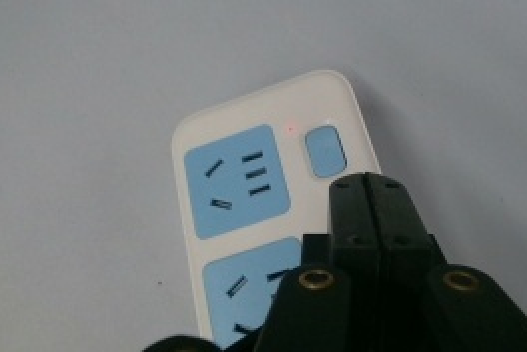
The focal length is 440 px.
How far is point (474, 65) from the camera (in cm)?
17.6
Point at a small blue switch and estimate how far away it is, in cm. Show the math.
Position in the image: (326, 153)
Endpoints: (311, 156), (343, 146)
Size in pixels = sqrt((343 - 311)^2 + (156 - 146)^2) = 34 px
Physical size: about 1.1 cm
Distance from the camera = focal length * physical size / size in pixels = 440 * 1.1 / 34 = 14.2 cm
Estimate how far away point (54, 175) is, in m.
0.201
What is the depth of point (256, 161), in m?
0.149
